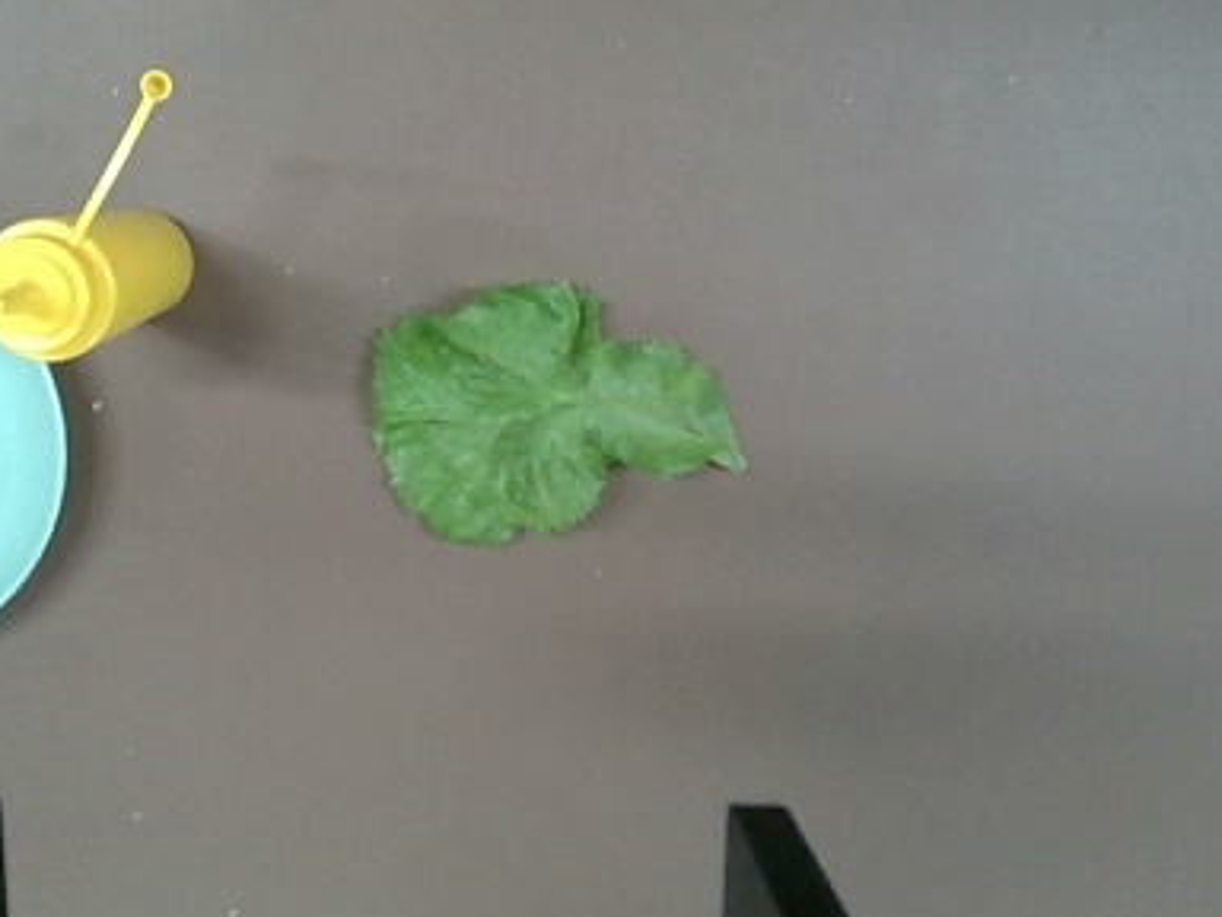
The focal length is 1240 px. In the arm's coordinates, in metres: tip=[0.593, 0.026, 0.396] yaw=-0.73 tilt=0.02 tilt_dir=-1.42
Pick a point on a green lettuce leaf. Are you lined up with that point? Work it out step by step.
Green lettuce leaf: pixel (507, 396)
Spot straight below the gripper: (410, 409)
Error right in the picture: about 0.043 m
Error up in the picture: about 0.005 m
Picture right, in the arm's axes = (cos(yaw), sin(yaw)) = (cos(-0.73), sin(-0.73)) = (0.745, -0.667)
Picture up, in the arm's axes = (-sin(yaw), cos(yaw)) = (0.667, 0.745)
Move = error right * picture right + error up * picture up = 0.043 * (0.745, -0.667) + 0.005 * (0.667, 0.745) = (0.035, -0.025) m
Target = tip + move = (0.593, 0.026) + (0.035, -0.025) = (0.628, 0.001) m
Distance to move = sqrt(0.035^2 + (-0.025)^2) = 0.043 m
Lined up (within 0.02 m)? 0.043 >= 0.02, so no
